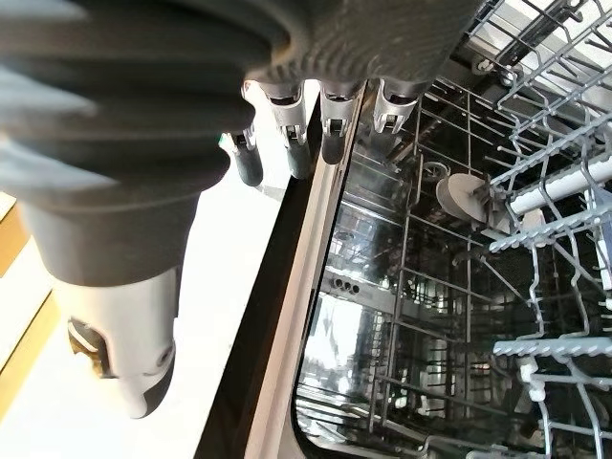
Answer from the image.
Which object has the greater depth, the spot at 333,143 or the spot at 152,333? The spot at 333,143, I'd say.
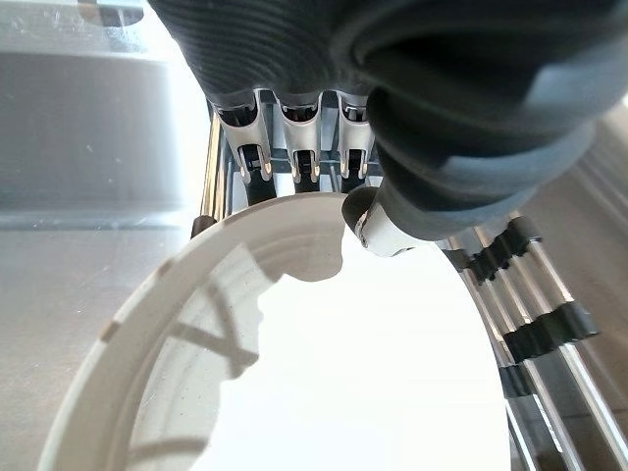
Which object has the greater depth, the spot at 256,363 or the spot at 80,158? The spot at 80,158, I'd say.
